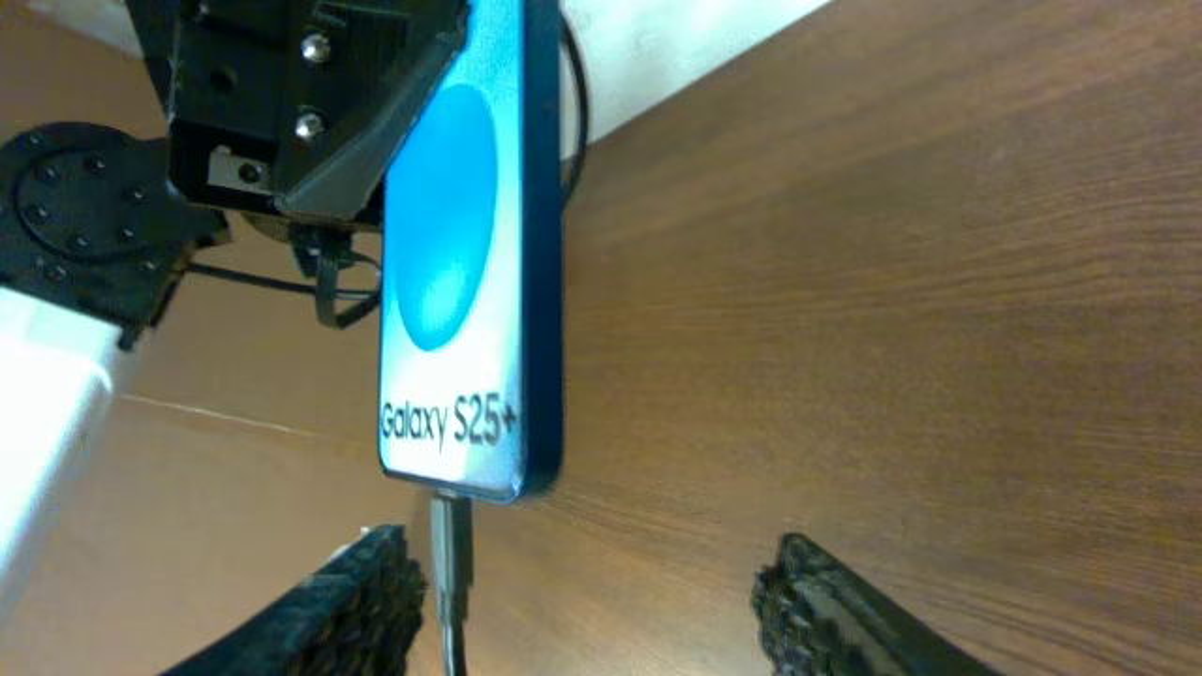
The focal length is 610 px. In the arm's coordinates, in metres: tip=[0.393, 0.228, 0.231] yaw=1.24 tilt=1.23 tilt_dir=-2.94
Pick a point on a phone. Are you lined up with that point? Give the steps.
Phone: at (474, 209)
Where the gripper would land if it went straight down: (1156, 635)
Gap right in the picture ≈ -0.002 m
Gap up in the picture ≈ 0.058 m
Picture right, in the arm's axes = (cos(yaw), sin(yaw)) = (cos(1.24), sin(1.24)) = (0.325, 0.946)
Picture up, in the arm's axes = (-sin(yaw), cos(yaw)) = (-0.946, 0.325)
Move = gap right × picture right + gap up × picture up = -0.002 × (0.325, 0.946) + 0.058 × (-0.946, 0.325) = (-0.056, 0.017) m
Goal = tip + move = (0.393, 0.228) + (-0.056, 0.017) = (0.337, 0.245) m
Distance to move = √((-0.056)² + 0.017²) = 0.059 m
Lined up (within 0.02 m)? 0.059 ≥ 0.02, so no
